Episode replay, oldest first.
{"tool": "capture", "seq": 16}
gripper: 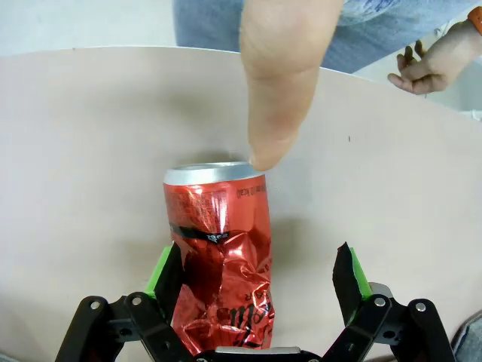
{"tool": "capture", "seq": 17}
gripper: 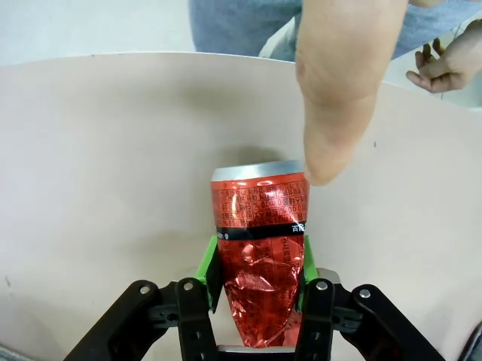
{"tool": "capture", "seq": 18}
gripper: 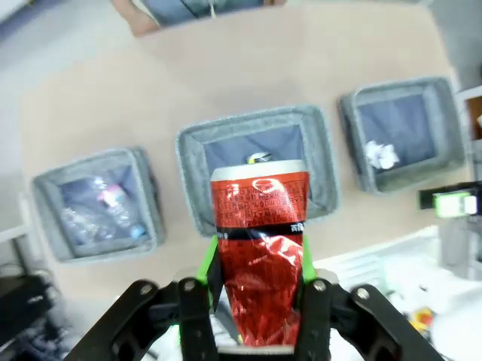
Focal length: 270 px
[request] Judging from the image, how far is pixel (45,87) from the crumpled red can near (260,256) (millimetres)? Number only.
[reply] 741
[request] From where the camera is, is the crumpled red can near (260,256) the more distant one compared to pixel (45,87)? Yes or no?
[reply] no
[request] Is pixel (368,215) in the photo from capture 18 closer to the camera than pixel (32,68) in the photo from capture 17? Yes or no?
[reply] no
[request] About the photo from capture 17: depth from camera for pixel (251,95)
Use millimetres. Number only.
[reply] 155
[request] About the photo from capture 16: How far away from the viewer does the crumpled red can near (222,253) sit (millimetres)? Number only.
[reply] 124
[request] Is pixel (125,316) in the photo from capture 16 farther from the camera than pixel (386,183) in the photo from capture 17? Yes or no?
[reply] no
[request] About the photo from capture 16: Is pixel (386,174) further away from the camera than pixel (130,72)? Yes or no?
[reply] yes
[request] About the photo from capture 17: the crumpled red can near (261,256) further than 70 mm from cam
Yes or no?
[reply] yes
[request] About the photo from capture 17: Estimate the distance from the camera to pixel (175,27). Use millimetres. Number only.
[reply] 923
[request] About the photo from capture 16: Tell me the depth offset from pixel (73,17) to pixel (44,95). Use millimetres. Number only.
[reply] -711
